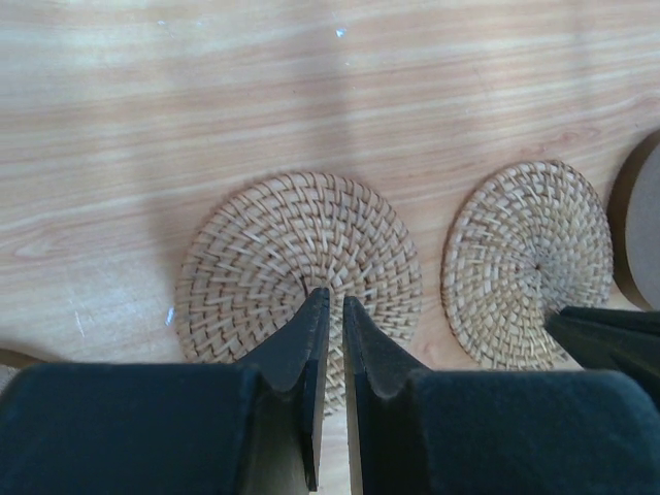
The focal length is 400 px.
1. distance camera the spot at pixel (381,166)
Estimated at 16.8 centimeters.
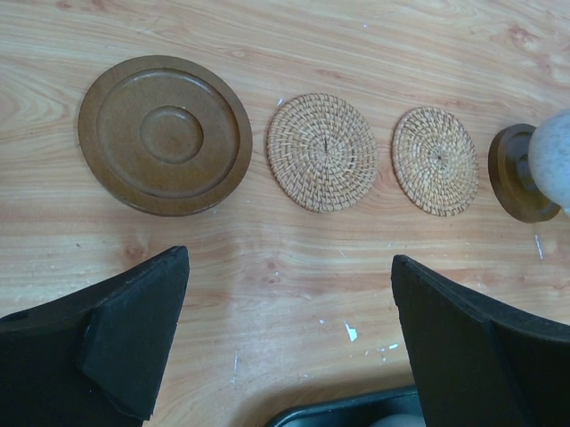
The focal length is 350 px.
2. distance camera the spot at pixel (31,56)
Estimated at 21.2 centimeters.
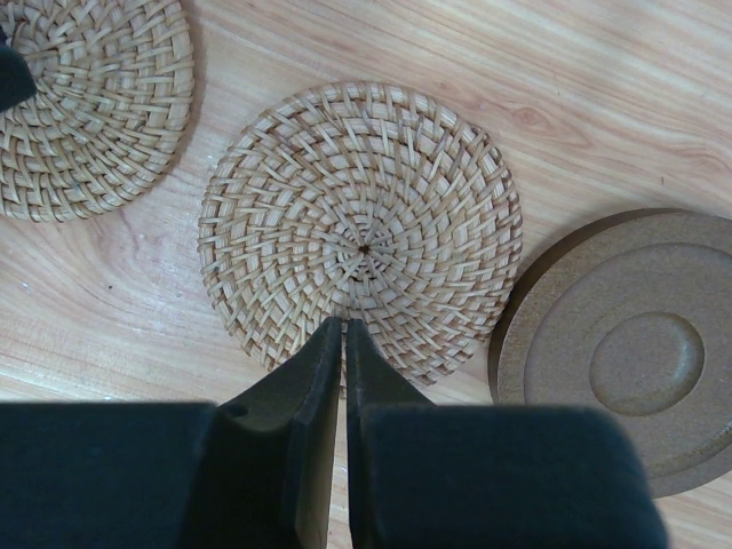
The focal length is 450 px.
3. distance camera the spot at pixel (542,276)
Estimated at 14.6 centimeters.
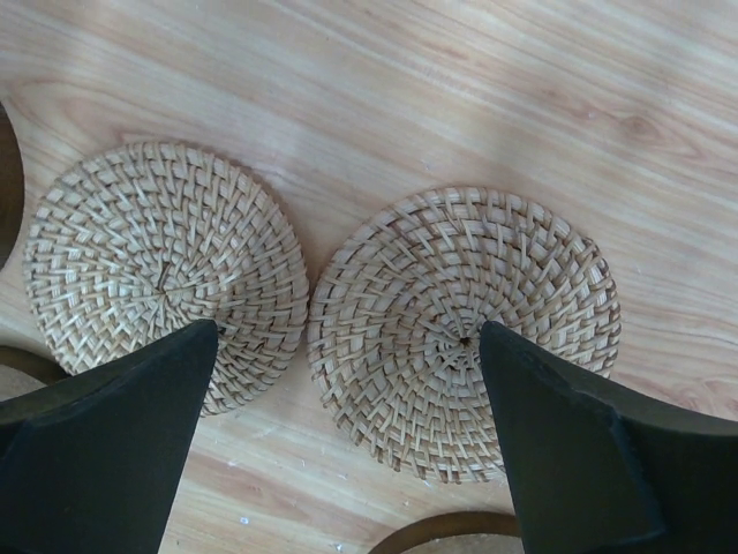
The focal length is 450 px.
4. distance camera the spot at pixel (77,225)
Estimated at 15.3 centimeters.
